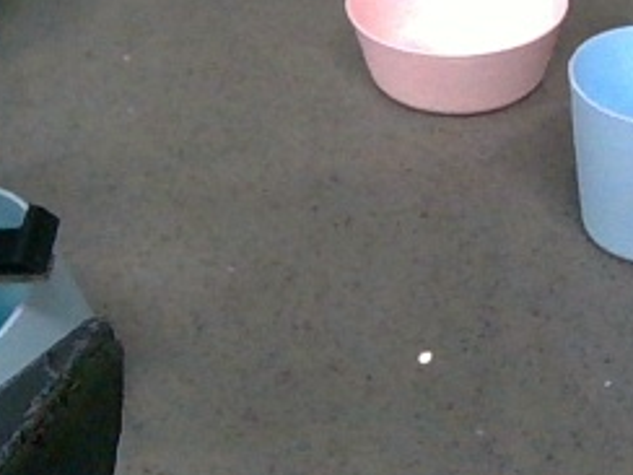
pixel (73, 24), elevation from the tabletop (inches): 0.0
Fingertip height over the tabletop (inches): 9.2
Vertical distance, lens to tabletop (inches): 12.1
